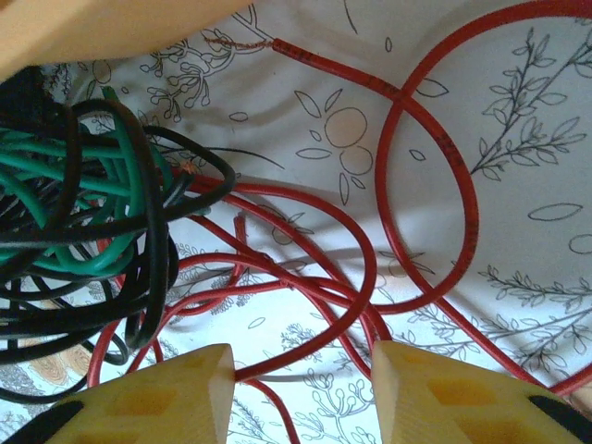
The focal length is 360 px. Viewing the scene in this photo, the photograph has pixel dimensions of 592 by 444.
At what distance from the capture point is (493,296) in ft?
0.343

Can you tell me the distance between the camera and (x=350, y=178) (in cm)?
10.9

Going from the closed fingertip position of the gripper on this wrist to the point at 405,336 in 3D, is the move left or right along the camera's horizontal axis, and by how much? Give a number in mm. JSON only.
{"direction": "right", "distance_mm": 35}

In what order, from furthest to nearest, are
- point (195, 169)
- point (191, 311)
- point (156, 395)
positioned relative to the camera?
1. point (191, 311)
2. point (195, 169)
3. point (156, 395)

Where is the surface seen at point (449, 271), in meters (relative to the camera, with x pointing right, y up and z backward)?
(0.045, -0.015, -0.107)

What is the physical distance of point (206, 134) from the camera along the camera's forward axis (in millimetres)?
123

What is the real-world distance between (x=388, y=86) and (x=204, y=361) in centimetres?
8.1

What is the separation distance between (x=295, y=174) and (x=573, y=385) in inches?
4.03

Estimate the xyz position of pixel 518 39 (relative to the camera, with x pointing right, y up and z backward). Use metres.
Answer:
(0.050, 0.042, -0.081)

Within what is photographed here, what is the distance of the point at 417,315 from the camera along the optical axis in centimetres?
11.7

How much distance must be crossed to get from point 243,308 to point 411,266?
7.0 cm

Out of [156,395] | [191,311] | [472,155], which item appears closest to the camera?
[156,395]

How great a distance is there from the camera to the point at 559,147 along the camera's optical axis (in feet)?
0.281

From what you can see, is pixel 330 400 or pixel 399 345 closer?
pixel 399 345

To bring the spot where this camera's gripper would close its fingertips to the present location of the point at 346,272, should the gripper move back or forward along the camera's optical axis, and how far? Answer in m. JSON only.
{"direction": "forward", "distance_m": 0.028}

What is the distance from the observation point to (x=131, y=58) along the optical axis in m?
0.124

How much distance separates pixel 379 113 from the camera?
0.099m

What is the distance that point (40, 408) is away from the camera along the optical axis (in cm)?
26.2

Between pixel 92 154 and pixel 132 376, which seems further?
pixel 92 154

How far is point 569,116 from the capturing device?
8.3 cm

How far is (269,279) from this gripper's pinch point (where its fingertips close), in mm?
46

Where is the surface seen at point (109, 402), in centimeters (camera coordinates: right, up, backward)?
(-3.4, -3.2, -6.4)

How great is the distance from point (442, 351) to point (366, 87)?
8.6 centimetres

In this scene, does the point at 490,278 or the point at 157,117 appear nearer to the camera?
the point at 490,278

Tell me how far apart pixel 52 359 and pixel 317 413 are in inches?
7.21

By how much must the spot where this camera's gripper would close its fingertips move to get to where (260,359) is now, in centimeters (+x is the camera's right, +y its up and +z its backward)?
(-1.7, -2.3, -5.9)

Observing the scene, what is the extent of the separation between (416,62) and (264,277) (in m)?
0.087
